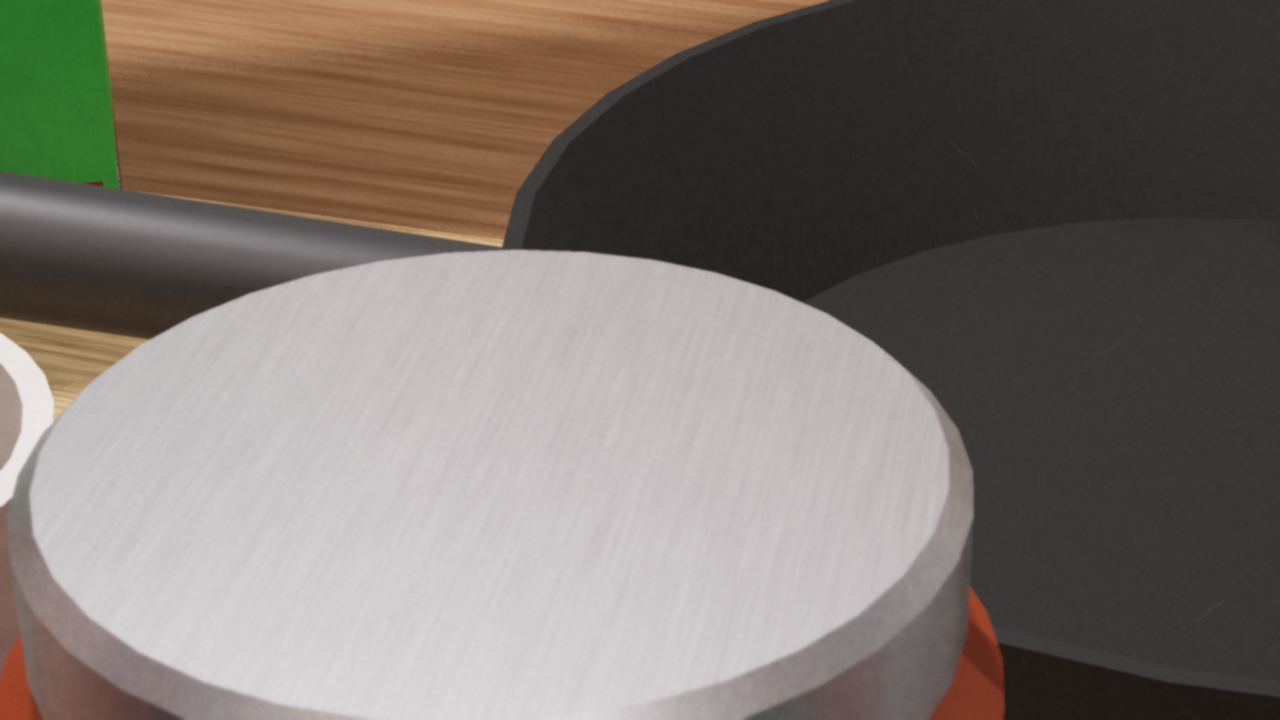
Please tell me the depth of pixel [219, 530] as seen from the camera.
[A] 20.1 cm
[B] 95.0 cm
[C] 206.6 cm
[D] 43.7 cm
[A] 20.1 cm

what depth is pixel [308, 250] at
[A] 39.5 cm
[B] 55.5 cm
[C] 78.0 cm
[A] 39.5 cm

Is pixel [1199, 1] out past 100 cm from the camera?
[A] Yes
[B] No
[B] No

For this image, determine the depth of pixel [898, 583].
[A] 19.4 cm
[B] 37.0 cm
[C] 70.6 cm
[D] 134.8 cm
[A] 19.4 cm

